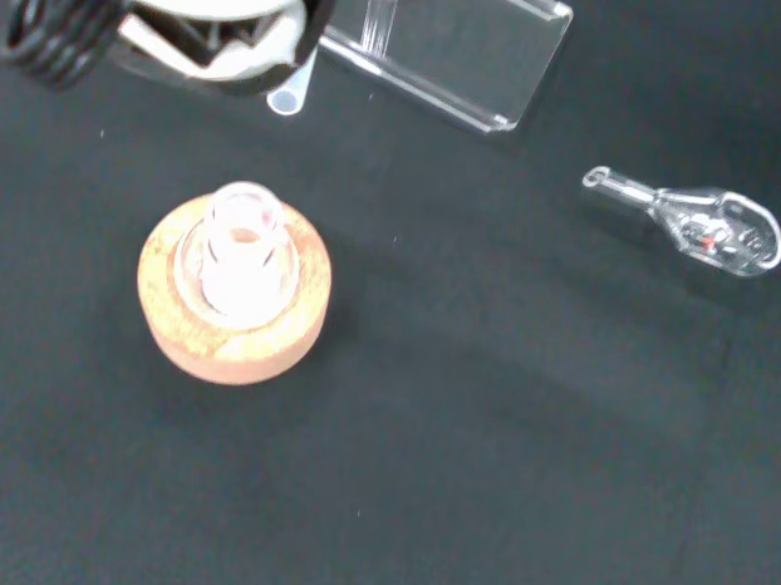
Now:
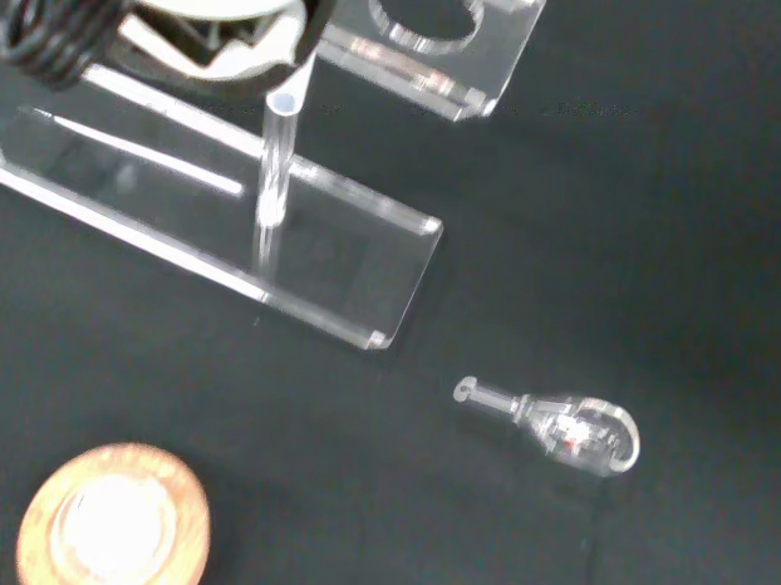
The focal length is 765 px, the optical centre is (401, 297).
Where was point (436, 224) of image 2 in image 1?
[565, 9]
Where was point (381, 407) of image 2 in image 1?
[503, 190]
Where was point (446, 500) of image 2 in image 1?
[570, 287]
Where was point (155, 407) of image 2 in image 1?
[269, 168]
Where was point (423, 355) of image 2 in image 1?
[549, 143]
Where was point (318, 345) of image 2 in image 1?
[437, 123]
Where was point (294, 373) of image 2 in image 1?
[412, 149]
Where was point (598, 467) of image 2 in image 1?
[736, 268]
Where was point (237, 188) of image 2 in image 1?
out of view
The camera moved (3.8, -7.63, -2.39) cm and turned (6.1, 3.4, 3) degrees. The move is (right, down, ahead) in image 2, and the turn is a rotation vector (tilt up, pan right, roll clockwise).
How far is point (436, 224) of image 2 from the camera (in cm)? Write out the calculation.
Match in image 1: (565, 9)
Lens distortion: small
With the camera's turn undone = (565, 9) rotated by (-6.1, -3.4, -3) degrees = (501, 95)
Parallax in y = 95 - 224 = -129 px
Pixels from centre = 95 - 297 = -202 px
Depth = (focal length * move down - pixels from centre * move ahead) / parallax = (765 * (-7.63) - (-202) * (-2.39)) / (-129) = (-5836.95 - 482.78) / (-129) = -6319.73 / (-129) = 49.0 cm
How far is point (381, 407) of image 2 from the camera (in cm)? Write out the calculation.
Match in image 1: (503, 190)
Lens distortion: small
With the camera's turn undone = (503, 190) rotated by (-6.1, -3.4, -3) degrees = (453, 269)
Parallax in y = 269 - 407 = -138 px
Pixels from centre = 269 - 297 = -28 px
Depth = (focal length * move down - pixels from centre * move ahead) / parallax = (765 * (-7.63) - (-28) * (-2.39)) / (-138) = (-5836.95 - 66.92) / (-138) = -5903.87 / (-138) = 42.8 cm
